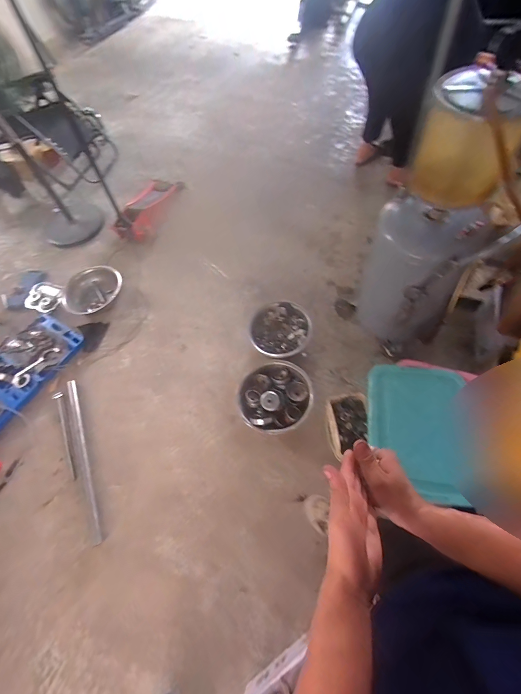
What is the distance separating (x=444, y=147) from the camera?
2.812 feet

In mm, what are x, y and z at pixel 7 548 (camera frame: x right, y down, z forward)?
(-1122, 897, 1383)

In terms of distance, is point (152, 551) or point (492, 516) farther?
point (152, 551)

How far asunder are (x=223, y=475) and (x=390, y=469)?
118.0cm

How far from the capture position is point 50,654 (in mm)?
1189

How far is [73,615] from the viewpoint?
48.78 inches

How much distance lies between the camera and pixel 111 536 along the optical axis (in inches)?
52.81

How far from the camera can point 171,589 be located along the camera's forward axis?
1.230 m

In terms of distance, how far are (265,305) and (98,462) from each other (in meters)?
1.153

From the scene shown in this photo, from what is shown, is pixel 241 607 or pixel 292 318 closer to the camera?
pixel 241 607

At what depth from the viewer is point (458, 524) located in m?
0.381

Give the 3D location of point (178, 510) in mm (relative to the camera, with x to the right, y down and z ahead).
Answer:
(-366, 730, 1389)

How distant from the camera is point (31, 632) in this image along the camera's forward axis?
1.231 m

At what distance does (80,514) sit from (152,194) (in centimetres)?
215.2

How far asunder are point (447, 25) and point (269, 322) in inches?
49.36

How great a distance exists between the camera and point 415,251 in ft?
4.102

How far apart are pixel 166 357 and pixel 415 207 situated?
4.651ft

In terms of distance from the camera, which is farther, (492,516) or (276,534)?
(276,534)

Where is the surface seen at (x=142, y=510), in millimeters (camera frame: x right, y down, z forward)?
(-520, 726, 1378)

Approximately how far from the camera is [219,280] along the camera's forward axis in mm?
2026

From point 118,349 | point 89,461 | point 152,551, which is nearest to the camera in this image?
point 152,551

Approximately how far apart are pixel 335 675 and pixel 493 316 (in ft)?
6.120

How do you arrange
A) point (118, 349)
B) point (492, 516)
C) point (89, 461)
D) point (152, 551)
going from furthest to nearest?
point (118, 349) → point (89, 461) → point (152, 551) → point (492, 516)
